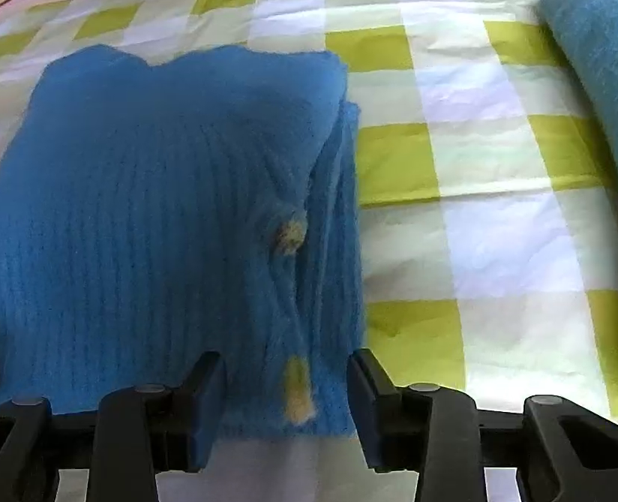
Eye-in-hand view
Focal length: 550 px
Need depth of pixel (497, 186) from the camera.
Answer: The depth of pixel (497, 186) is 26 cm.
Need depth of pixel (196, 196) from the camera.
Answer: The depth of pixel (196, 196) is 17 cm.
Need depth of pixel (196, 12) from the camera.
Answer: The depth of pixel (196, 12) is 43 cm.
